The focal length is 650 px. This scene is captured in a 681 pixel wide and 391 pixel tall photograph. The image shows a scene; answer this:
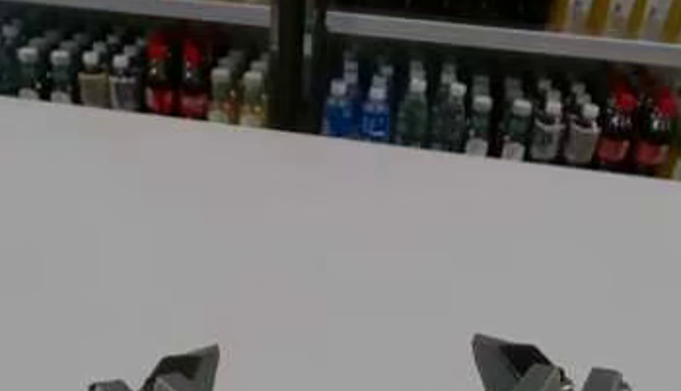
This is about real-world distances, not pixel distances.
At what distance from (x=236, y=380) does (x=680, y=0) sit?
1.175 metres

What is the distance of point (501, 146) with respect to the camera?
4.457ft

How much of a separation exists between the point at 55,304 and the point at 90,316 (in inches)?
1.02

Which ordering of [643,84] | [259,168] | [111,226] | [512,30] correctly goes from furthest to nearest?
[643,84], [512,30], [259,168], [111,226]

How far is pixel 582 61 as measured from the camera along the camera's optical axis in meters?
1.456

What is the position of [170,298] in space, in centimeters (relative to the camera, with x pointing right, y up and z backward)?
(-11.0, -6.7, -41.2)

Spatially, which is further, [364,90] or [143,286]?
[364,90]

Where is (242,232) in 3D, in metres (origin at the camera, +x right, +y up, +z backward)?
(-0.073, -0.028, -0.481)

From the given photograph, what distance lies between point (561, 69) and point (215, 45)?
0.785 metres

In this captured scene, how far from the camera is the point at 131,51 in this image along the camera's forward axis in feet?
4.710

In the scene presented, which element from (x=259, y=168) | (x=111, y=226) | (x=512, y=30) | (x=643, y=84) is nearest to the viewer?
(x=111, y=226)

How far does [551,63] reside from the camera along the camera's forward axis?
1482 mm

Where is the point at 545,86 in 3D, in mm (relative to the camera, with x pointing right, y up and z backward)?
(442, 234, -1401)

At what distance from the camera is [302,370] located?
36.8cm

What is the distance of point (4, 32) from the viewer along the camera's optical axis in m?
1.468

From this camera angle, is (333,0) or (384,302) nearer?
(384,302)

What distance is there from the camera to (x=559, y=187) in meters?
0.578

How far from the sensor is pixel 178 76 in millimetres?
1390

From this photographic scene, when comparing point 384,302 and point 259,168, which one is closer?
point 384,302

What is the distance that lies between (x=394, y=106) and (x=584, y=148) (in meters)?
0.400

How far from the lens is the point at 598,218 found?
53.7cm

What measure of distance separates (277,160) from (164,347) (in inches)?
9.57

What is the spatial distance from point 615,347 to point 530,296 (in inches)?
2.50
